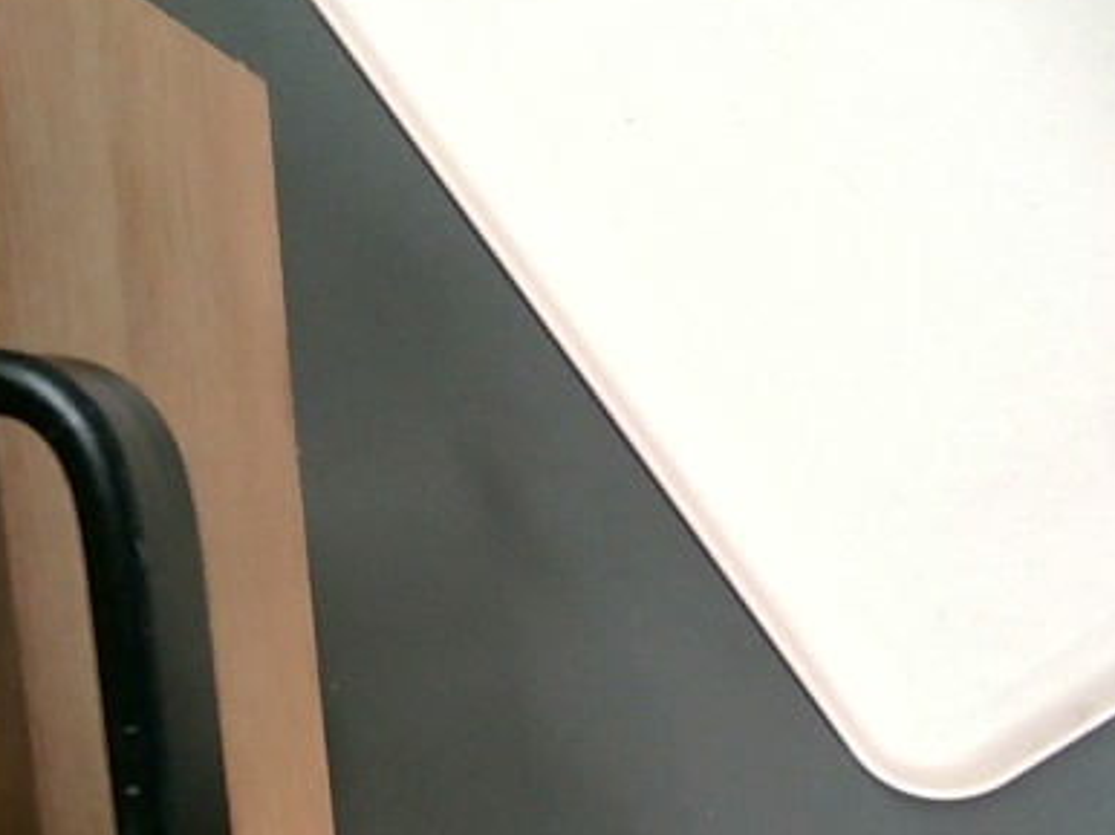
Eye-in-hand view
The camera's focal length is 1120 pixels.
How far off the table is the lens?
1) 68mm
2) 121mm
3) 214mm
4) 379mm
4
